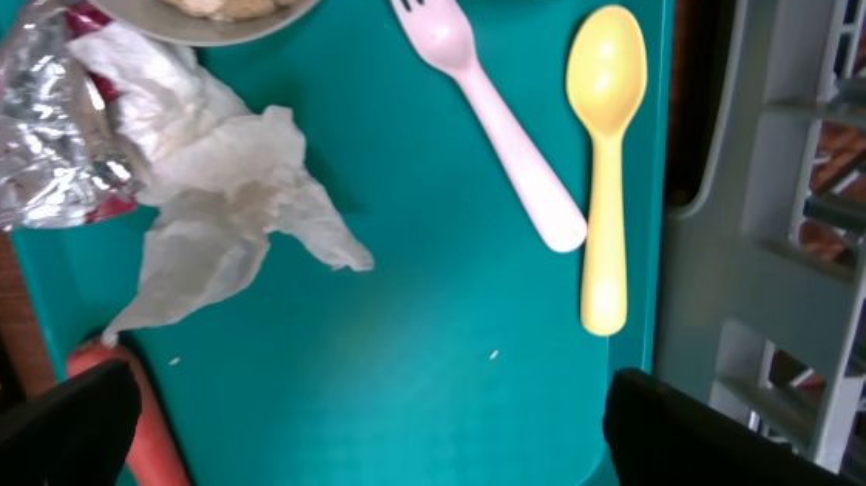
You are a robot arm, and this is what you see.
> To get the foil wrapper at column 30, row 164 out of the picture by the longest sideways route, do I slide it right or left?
right
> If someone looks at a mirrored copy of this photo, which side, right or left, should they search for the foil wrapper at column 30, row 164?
right
